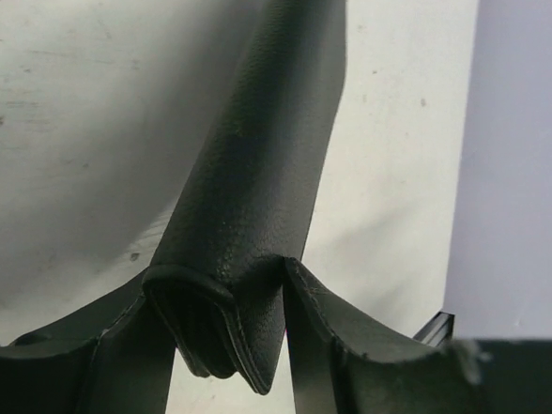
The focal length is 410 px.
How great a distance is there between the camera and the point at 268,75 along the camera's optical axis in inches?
6.55

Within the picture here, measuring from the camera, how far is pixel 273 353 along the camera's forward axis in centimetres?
14.7

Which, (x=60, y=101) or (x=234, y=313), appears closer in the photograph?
(x=234, y=313)

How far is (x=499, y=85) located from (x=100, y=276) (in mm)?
644

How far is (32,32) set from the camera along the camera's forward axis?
0.496 feet

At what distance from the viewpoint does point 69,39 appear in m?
0.16

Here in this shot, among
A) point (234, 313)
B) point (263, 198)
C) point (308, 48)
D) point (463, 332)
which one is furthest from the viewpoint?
point (463, 332)

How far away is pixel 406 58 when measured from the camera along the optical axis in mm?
432

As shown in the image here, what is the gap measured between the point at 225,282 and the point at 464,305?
27.33 inches

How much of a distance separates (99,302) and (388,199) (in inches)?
15.27

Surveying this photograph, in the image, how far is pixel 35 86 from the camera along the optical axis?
15.5 centimetres

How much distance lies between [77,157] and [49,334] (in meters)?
0.12

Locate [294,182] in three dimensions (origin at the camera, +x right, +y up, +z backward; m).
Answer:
(0.007, 0.009, -0.159)

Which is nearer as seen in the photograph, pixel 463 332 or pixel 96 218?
pixel 96 218

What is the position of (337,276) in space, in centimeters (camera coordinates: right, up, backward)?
(5.6, -6.4, -37.8)

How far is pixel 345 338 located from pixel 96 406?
0.04 meters

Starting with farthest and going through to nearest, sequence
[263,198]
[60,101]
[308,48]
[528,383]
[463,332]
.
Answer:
[463,332]
[308,48]
[60,101]
[263,198]
[528,383]

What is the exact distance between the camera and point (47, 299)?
169mm

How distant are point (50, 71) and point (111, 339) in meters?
0.13

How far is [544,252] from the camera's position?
627mm

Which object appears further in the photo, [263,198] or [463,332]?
[463,332]

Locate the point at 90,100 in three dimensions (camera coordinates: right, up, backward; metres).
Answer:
(-0.081, 0.047, -0.173)

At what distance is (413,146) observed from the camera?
480mm
